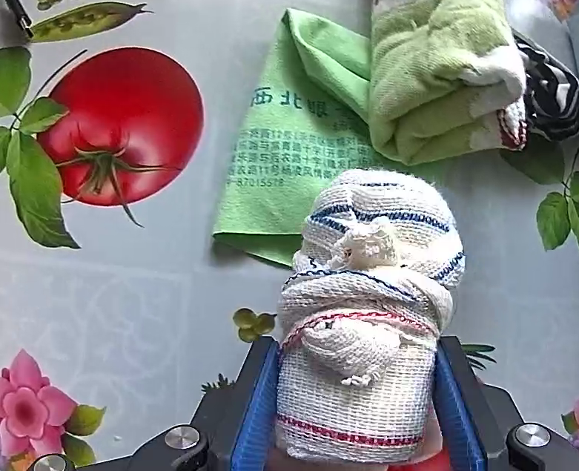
Which has the larger distance to the camera, the point at <522, 467> or the point at <525, 386>? Tell me briefly.

The point at <525, 386>.

What's the depth to the point at <238, 274>? Roughly is fine. Tell me briefly.

Its depth is about 161 mm.

Give me the range from the camera to the point at <133, 331>. Roughly is fine. Tell me briefly.

Around 152 mm.

